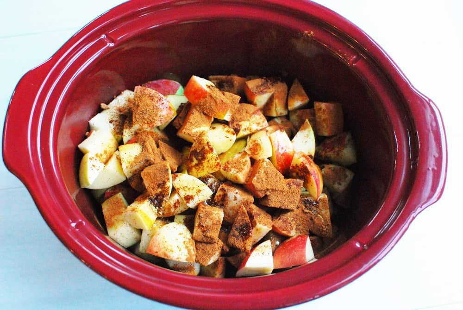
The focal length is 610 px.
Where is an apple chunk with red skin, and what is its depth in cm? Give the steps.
Pixel: (307, 173)
Edges: (294, 153), (320, 194)
Apparent span = √((320 - 294)² + (194 - 153)²) = 49 px
Physical span ≈ 4.0 cm
Depth = focal length · physical span / apparent span = 610 · 4.0 / 49 = 49.8 cm
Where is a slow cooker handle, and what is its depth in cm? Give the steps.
Pixel: (427, 154)
Edges: (426, 206), (428, 98)
Apparent span = √((428 - 426)² + (206 - 98)²) = 108 px
Physical span ≈ 8.1 cm
Depth = focal length · physical span / apparent span = 610 · 8.1 / 108 = 45.8 cm
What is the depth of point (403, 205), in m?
0.45
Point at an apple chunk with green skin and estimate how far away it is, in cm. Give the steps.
Pixel: (119, 222)
Edges: (109, 198), (129, 246)
Apparent span = √((129 - 109)² + (246 - 198)²) = 52 px
Physical span ≈ 4.0 cm
Depth = focal length · physical span / apparent span = 610 · 4.0 / 52 = 46.9 cm
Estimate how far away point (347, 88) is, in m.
0.51
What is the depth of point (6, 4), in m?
0.63
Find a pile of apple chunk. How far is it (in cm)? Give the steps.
Pixel: (219, 173)
Edges: (80, 166), (351, 180)
Apparent span = √((351 - 80)² + (180 - 166)²) = 271 px
Physical span ≈ 21.8 cm
Depth = focal length · physical span / apparent span = 610 · 21.8 / 271 = 49.1 cm
